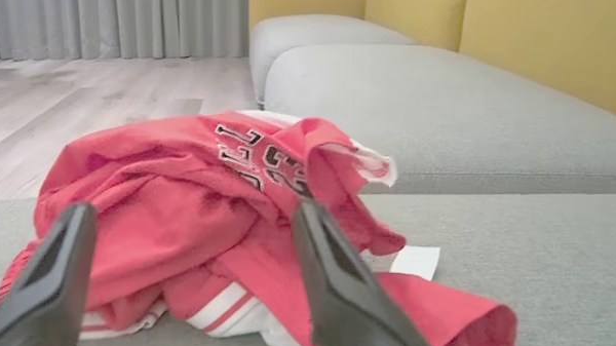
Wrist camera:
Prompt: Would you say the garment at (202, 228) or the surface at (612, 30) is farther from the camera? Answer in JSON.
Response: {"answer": "surface at (612, 30)"}

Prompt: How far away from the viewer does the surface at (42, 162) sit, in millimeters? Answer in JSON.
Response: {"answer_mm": 1521}

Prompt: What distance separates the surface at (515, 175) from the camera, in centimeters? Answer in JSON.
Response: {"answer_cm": 69.6}

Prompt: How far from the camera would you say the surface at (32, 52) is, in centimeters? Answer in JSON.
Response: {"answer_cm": 341.7}

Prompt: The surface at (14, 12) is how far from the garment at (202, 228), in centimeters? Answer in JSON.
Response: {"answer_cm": 387.8}

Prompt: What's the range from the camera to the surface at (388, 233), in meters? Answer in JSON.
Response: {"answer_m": 0.305}

